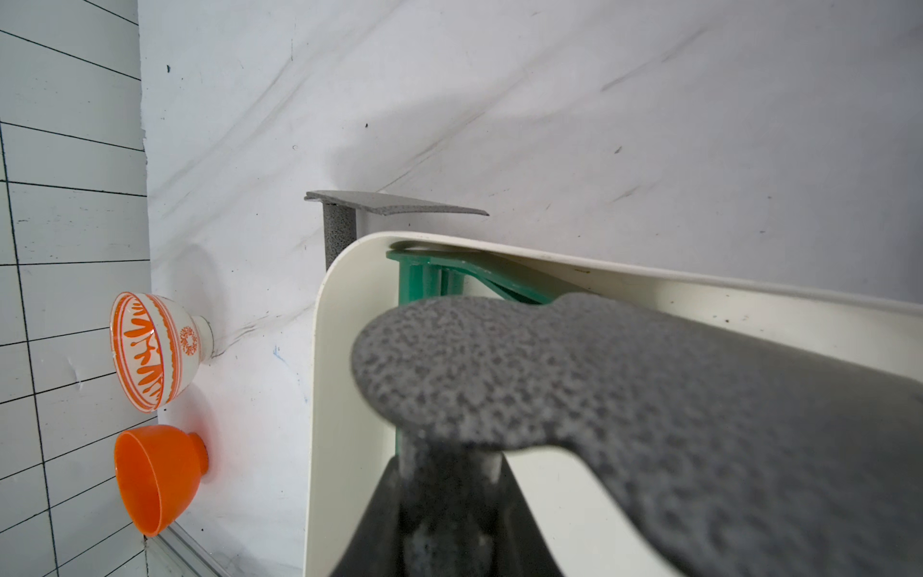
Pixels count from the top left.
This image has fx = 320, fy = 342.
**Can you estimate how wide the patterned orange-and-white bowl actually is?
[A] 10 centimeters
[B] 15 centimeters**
[A] 10 centimeters

